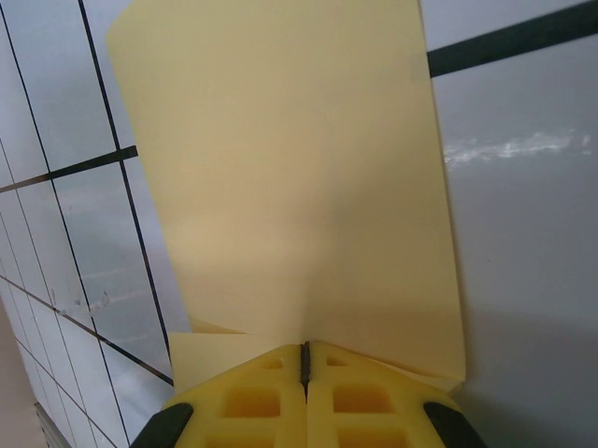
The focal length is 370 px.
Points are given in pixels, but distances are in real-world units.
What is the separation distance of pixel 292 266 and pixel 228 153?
0.03 m

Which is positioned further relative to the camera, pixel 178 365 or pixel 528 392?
pixel 178 365

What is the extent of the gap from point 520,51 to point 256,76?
0.173ft

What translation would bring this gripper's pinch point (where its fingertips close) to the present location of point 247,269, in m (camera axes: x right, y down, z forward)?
(-0.016, -0.023, 0.010)

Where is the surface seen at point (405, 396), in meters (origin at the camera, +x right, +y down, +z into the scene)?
(0.019, 0.030, 0.065)

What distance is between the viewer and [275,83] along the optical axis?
3.12 inches

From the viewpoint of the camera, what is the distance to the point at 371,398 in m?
0.07

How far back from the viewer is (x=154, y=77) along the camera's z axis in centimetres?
11.0

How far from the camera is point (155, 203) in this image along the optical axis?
131mm

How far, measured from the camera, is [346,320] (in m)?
0.08

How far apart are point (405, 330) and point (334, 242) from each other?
0.02 metres

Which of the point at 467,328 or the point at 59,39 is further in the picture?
the point at 59,39

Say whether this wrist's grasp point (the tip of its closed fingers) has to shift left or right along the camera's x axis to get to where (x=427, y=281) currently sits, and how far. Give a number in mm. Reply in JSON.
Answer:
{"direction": "right", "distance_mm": 21}

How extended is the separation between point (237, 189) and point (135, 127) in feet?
0.18

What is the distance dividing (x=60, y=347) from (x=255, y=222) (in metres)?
0.32

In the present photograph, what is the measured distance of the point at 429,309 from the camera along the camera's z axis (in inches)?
2.70

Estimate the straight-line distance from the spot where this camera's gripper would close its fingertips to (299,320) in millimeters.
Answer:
11

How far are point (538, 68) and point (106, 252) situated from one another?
0.18m

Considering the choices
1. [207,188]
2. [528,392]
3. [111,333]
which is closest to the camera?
[528,392]

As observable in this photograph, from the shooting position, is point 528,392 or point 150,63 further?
point 150,63

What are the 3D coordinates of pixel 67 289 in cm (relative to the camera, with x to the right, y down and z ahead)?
(-15.8, 4.2, 25.0)

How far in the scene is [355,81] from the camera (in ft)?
0.22

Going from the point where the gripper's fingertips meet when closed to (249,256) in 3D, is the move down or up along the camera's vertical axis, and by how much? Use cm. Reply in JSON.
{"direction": "up", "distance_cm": 2.7}

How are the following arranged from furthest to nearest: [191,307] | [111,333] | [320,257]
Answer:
[111,333], [191,307], [320,257]

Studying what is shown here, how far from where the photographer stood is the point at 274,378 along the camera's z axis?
72 mm

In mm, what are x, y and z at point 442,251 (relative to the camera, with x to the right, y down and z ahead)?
(25, 4, 64)

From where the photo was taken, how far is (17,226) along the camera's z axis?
1.019 feet
